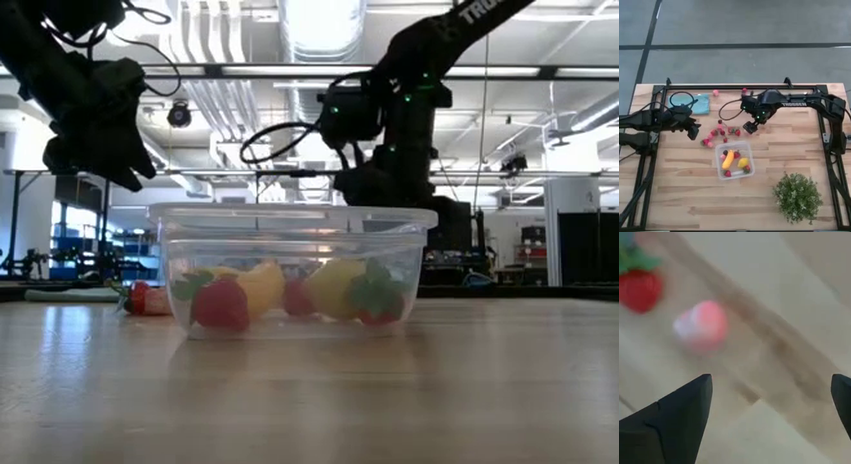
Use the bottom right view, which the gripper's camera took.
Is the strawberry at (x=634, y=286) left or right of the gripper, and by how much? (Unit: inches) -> Left 3 inches
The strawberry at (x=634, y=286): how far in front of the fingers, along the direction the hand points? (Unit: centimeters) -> 3 centimeters
